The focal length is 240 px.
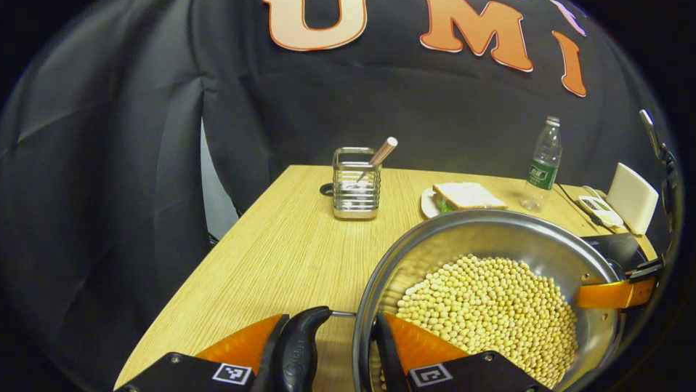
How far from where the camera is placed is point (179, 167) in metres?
0.450

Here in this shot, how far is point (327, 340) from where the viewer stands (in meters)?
0.166

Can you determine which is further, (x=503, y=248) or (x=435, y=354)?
(x=503, y=248)

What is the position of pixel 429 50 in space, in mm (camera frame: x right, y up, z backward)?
(222, 429, -467)

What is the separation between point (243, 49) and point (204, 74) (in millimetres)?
141

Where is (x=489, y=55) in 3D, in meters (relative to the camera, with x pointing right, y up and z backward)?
(0.402, 0.441, -0.438)

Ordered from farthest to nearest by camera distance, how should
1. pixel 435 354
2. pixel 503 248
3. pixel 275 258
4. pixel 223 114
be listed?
1. pixel 223 114
2. pixel 275 258
3. pixel 503 248
4. pixel 435 354

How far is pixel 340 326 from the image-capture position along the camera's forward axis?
7.13 inches

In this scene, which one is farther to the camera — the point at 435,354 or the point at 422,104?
the point at 422,104

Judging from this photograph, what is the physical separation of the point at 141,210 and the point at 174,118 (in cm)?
26.4

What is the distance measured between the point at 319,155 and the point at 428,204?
0.398 meters

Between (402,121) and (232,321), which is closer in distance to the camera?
(232,321)

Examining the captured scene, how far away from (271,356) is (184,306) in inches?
6.54

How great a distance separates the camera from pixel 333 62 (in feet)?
1.706

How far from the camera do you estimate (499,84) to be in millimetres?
481

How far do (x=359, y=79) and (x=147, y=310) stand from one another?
0.900 metres

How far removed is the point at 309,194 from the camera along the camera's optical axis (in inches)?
17.02

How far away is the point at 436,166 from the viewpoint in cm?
64.4

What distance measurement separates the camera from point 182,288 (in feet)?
0.625

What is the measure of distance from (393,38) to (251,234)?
606mm

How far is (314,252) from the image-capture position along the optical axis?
0.280 metres

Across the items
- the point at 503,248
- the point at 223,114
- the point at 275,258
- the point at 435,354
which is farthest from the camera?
the point at 223,114

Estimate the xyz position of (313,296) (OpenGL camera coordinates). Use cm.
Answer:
(-3.3, -11.5, -21.3)
